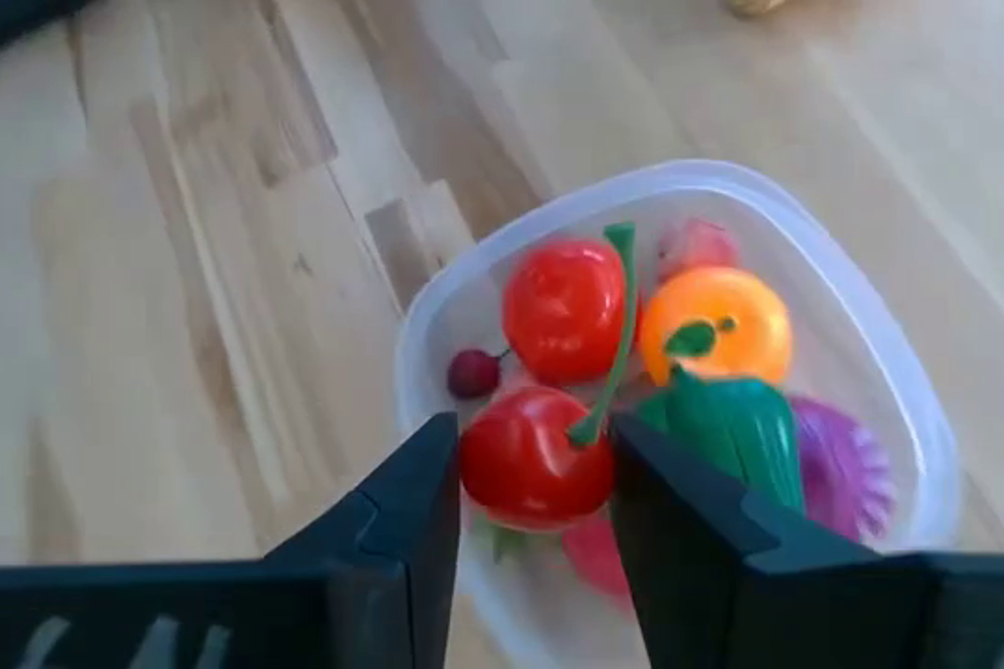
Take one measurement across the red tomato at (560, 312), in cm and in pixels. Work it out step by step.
Actual span ≈ 4.7 cm
Endpoints: (502, 312), (623, 312)
Apparent span = 623 - 502 = 121 px
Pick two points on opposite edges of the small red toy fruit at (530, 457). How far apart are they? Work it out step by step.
Actual span ≈ 2.3 cm
Endpoints: (493, 402), (574, 520)
Apparent span = √((574 - 493)² + (520 - 402)²) = 143 px
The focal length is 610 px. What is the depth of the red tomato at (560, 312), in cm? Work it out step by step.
Distance = focal length × actual span / apparent span = 610 × 4.7 / 121 = 23.7 cm
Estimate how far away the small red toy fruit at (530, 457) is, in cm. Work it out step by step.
Distance = focal length × actual span / apparent span = 610 × 2.3 / 143 = 9.8 cm
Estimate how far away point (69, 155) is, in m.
0.343
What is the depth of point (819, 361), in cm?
24.1
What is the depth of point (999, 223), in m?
0.243
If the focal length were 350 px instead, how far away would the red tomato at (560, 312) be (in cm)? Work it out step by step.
Distance = focal length × actual span / apparent span = 350 × 4.7 / 121 = 13.6 cm
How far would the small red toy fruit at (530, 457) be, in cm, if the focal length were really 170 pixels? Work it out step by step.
Distance = focal length × actual span / apparent span = 170 × 2.3 / 143 = 2.7 cm
